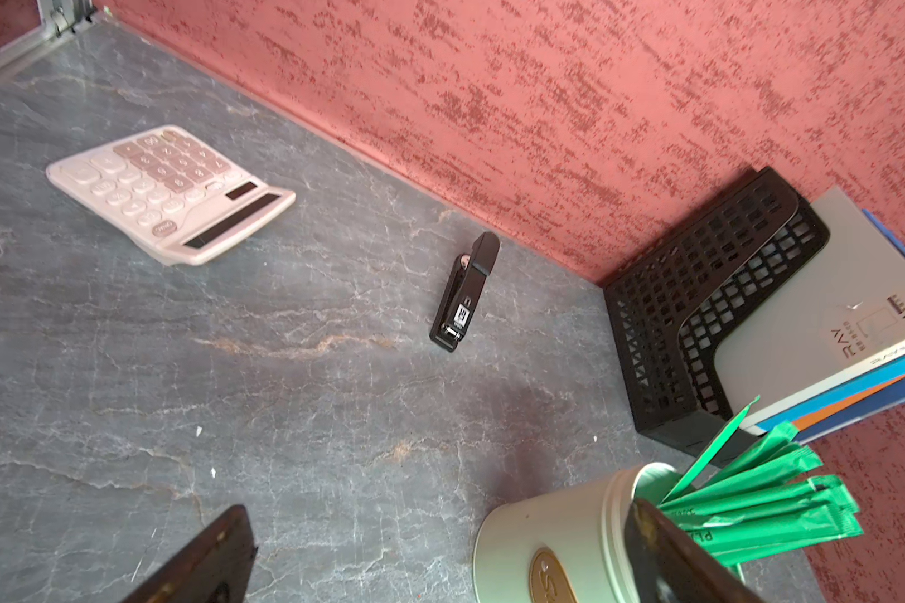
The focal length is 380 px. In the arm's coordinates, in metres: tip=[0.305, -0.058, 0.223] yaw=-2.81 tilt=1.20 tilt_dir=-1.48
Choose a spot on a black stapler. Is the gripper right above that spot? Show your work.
Black stapler: at (473, 264)
Spot straight below the gripper: (266, 582)
Offset right in the picture ≈ 0.143 m
Offset up in the picture ≈ 0.285 m
Picture right, in the arm's axes = (cos(yaw), sin(yaw)) = (cos(-2.81), sin(-2.81)) = (-0.946, -0.326)
Picture up, in the arm's axes = (-sin(yaw), cos(yaw)) = (0.326, -0.946)
Move = offset right * picture right + offset up * picture up = 0.143 * (-0.946, -0.326) + 0.285 * (0.326, -0.946) = (-0.042, -0.316) m
Goal = tip + move = (0.305, -0.058) + (-0.042, -0.316) = (0.263, -0.374) m
Length of the move = sqrt((-0.042)^2 + (-0.316)^2) = 0.319 m
Lined up (within 0.02 m)? 0.319 >= 0.02, so no
